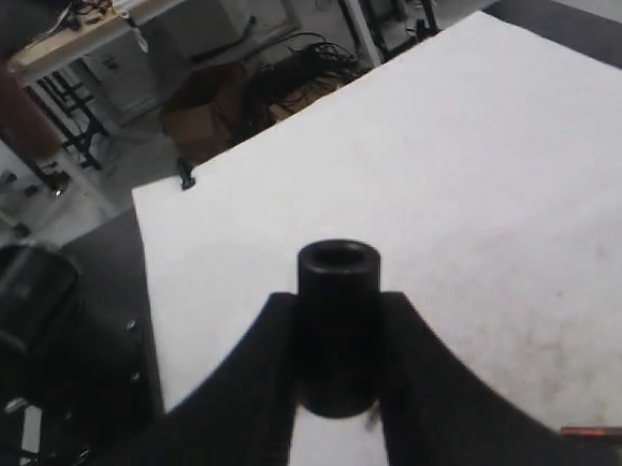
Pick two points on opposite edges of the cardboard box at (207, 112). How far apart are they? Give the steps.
Real size ≈ 40.1 cm
Edge pixels: (177, 143), (245, 75)
Size in pixels = sqrt((245 - 177)^2 + (143 - 75)^2) = 96 px
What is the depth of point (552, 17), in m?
0.746
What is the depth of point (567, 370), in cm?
38.5
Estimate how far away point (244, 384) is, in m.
0.080
